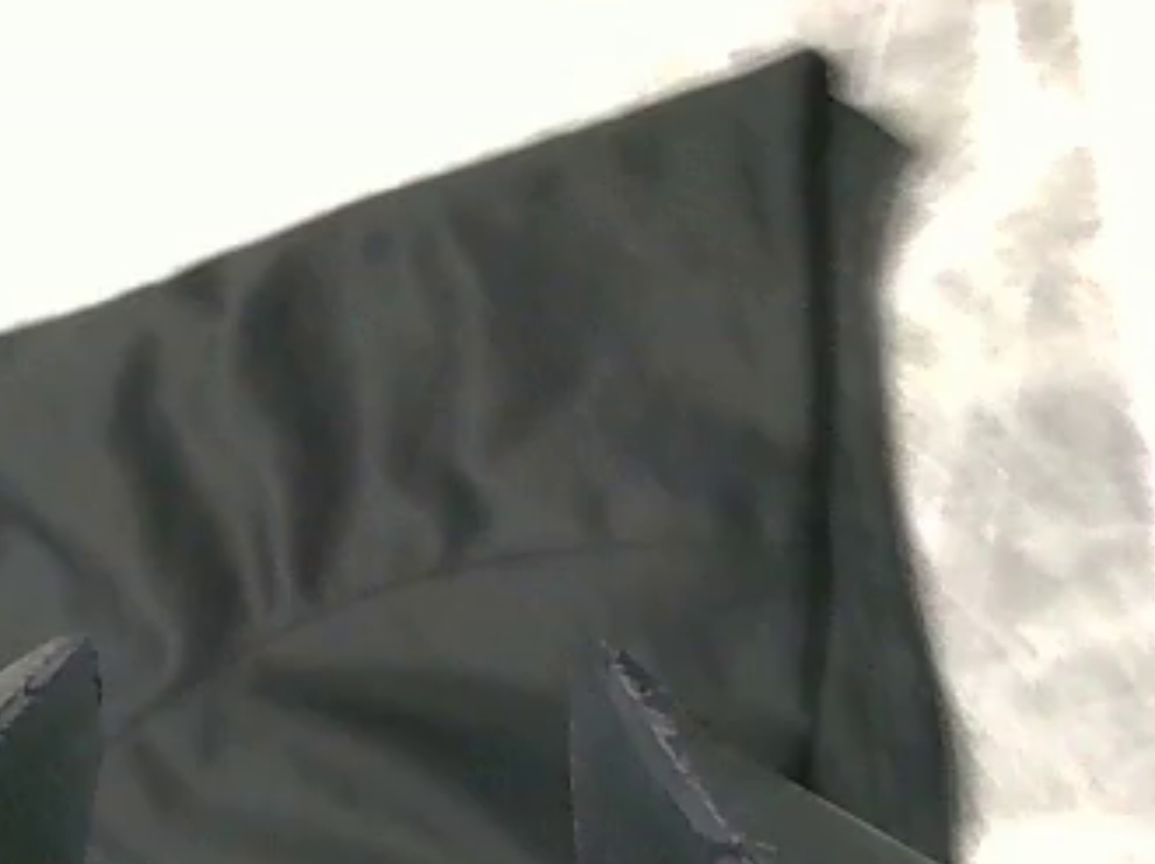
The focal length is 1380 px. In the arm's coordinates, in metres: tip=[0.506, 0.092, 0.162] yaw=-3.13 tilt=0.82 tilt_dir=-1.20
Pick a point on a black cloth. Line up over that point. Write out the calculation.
Black cloth: pixel (540, 404)
Going straight down, the gripper lands at: (613, 515)
Offset right in the image ≈ -0.016 m
Offset up in the image ≈ 0.022 m
Image right, in the arm's axes = (cos(yaw), sin(yaw)) = (cos(-3.13), sin(-3.13)) = (-1.000, -0.012)
Image up, in the arm's axes = (-sin(yaw), cos(yaw)) = (0.012, -1.000)
Move = offset right × image right + offset up × image up = -0.016 × (-1.000, -0.012) + 0.022 × (0.012, -1.000) = (0.016, -0.022) m
Goal = tip + move = (0.506, 0.092) + (0.016, -0.022) = (0.522, 0.070) m
Length of the move = √(0.016² + (-0.022)²) = 0.027 m
Lined up to begin with (within 0.02 m)? 0.027 ≥ 0.02, so no
